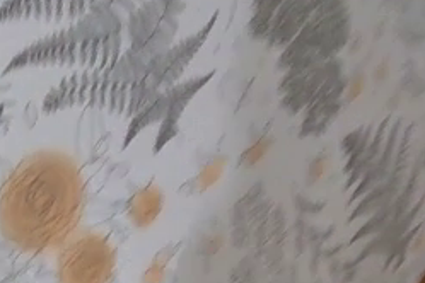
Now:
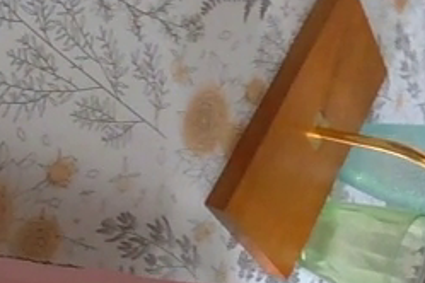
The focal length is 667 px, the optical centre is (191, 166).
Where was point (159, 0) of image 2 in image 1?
[334, 245]
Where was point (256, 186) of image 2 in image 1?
out of view
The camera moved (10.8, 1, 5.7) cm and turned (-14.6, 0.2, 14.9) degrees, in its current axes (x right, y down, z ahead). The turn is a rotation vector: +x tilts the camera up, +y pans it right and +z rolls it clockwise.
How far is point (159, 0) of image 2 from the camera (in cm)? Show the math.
In image 1: (334, 245)
Lens distortion: small
Without the rotation = (334, 245) rotated by (14.6, -0.2, -14.9) degrees = (326, 36)
Parallax in x = 326 − 159 = 167 px
Pixels from centre = 326 − 191 = 135 px
Depth = (focal length × move right − pixels from centre × move ahead) / parallax = (667 × 10.8 − 135 × 5.7) / 167 = (7203.6 − 769.5) / 167 = 6434.1 / 167 = 38.5 cm
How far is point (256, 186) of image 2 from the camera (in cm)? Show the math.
In image 1: out of view, so can't triangulate
Depth ≈ 46.7 cm
